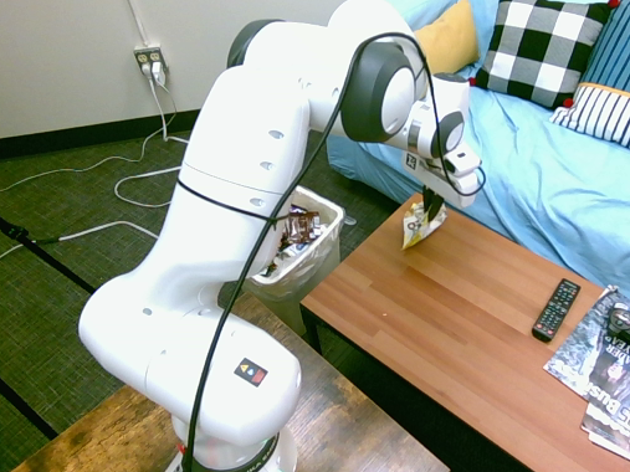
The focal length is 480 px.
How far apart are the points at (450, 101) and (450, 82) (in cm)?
3.7
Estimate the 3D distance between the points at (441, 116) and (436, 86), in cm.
7.3
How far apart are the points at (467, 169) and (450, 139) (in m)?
0.109
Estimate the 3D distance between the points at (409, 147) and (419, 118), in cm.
5.7
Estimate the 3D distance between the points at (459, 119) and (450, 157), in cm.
10.3
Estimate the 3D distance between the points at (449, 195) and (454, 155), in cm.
9.2
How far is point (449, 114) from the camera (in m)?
0.864
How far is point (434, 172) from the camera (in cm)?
103.7
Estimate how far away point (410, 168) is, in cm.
109.8
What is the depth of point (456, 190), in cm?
99.4
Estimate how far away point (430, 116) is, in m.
0.858
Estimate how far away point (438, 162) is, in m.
0.980
